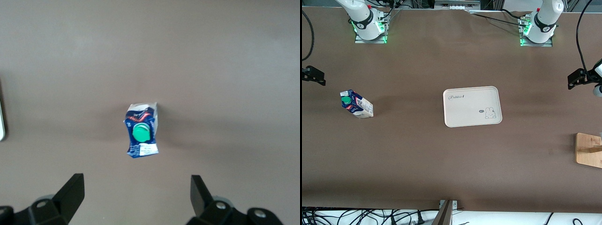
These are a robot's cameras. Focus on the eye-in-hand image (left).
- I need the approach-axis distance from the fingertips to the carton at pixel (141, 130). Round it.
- Around 7 inches
